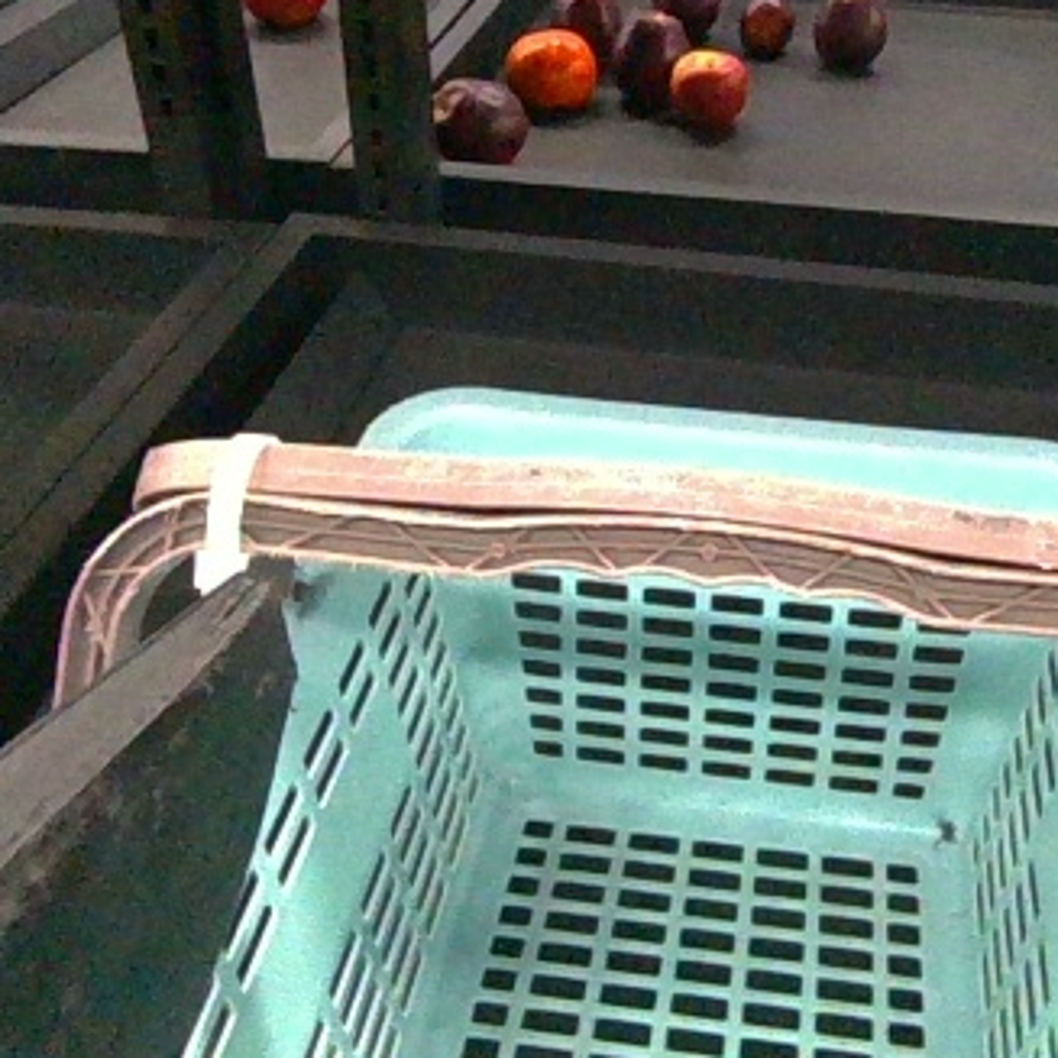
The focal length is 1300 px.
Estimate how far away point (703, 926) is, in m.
0.524
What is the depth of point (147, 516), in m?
0.304
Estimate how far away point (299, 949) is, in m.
0.384
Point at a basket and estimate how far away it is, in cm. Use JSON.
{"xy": [700, 781], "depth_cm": 57.3}
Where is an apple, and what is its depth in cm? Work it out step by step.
Pixel: (706, 85)
Edges: (695, 129), (721, 52)
Span in pixels = √((721 - 695)² + (129 - 52)²) = 81 px
Actual span ≈ 7.5 cm
Depth = focal length · actual span / span in pixels = 1300 · 7.5 / 81 = 120.4 cm
